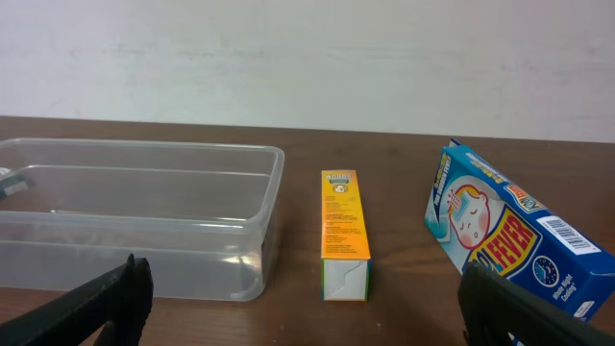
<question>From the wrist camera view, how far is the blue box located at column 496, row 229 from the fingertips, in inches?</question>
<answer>Approximately 9.2 inches.</answer>
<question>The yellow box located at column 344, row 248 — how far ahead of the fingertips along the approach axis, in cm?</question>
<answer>14.0 centimetres from the fingertips.</answer>
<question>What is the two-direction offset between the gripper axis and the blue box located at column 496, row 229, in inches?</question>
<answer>The in-plane displacement from the gripper axis to the blue box located at column 496, row 229 amounts to 6.3 inches right and 3.2 inches down.</answer>
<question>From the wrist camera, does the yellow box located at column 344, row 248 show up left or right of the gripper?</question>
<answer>The yellow box located at column 344, row 248? right.</answer>
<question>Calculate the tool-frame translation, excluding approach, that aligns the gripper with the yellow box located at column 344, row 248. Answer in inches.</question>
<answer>Move the gripper 1.3 inches right and 3.8 inches down.</answer>
